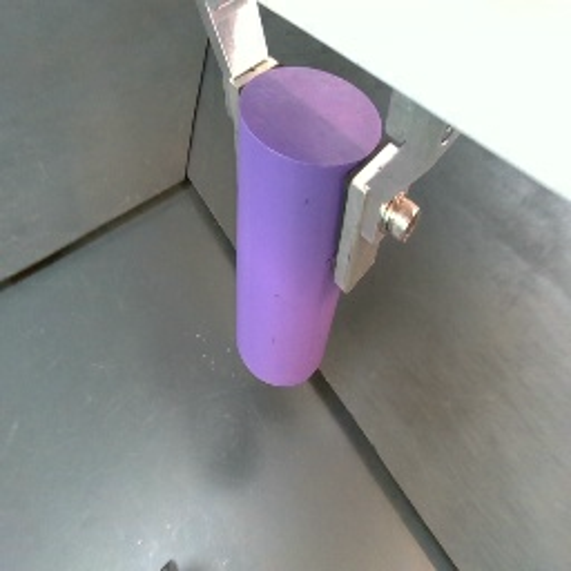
What depth would a depth sensor at the camera report for the spot at (520, 346)?
Answer:
~18.4 centimeters
depth from camera for the cylinder seen at (291, 235)
Answer:
~12.7 centimeters
Camera-to-spot at (400, 59) range?
Answer:
~7.1 centimeters
the depth at the grey floor seen at (134, 424)?
Answer:
~22.6 centimeters
The spot at (275, 159) further away than the spot at (482, 469)? (yes/no)
Answer:
no
